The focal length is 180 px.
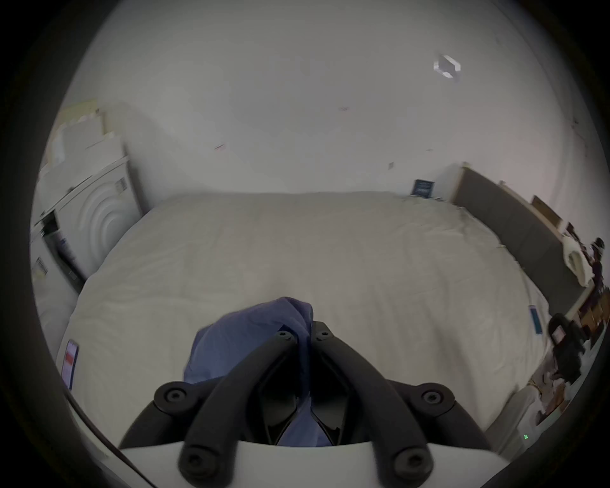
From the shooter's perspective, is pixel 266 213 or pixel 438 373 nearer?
pixel 438 373

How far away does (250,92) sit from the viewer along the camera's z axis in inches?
25.04

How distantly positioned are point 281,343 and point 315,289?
0.378 m

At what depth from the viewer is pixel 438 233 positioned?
26.95 inches

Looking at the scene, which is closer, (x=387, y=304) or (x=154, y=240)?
(x=387, y=304)

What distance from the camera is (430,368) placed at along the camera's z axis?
0.918 feet

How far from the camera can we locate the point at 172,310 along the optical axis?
0.354 metres

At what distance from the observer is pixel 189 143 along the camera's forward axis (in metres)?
0.741

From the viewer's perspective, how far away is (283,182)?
0.959 meters

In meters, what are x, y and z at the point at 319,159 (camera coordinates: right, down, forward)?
(0.075, -0.458, 0.893)

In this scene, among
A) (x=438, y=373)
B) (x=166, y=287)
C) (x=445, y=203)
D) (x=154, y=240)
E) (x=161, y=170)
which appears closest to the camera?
(x=438, y=373)

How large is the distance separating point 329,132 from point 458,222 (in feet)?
2.832

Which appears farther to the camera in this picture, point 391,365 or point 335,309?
point 335,309

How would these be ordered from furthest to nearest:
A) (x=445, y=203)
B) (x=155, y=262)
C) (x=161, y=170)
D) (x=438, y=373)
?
(x=445, y=203) → (x=161, y=170) → (x=155, y=262) → (x=438, y=373)

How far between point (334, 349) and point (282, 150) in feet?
3.114

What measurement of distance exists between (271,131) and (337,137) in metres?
0.340

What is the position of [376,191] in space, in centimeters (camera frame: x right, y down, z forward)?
(43.9, -32.7, 103.0)

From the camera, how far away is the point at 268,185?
959mm

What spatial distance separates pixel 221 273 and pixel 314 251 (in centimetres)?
29.0

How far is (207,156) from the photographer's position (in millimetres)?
808

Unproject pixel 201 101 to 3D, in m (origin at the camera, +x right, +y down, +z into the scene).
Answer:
(-0.524, -0.719, 0.615)

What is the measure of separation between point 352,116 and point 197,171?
890 mm

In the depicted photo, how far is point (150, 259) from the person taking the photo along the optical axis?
18.54 inches
